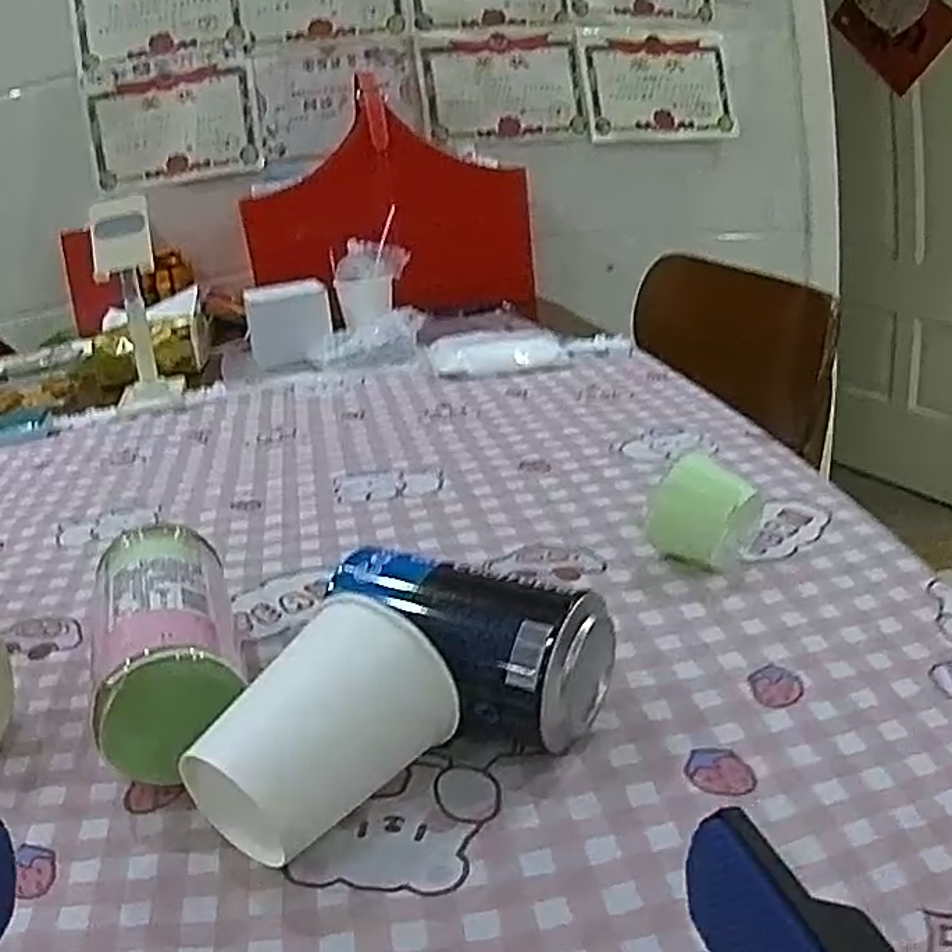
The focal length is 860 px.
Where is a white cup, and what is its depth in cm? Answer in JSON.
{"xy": [355, 698], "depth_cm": 30.1}
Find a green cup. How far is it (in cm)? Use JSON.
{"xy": [702, 509], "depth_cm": 42.7}
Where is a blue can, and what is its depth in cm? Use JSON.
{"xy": [526, 653], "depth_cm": 31.0}
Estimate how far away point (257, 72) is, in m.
1.204
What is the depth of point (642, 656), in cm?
38.9
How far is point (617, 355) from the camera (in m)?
0.870
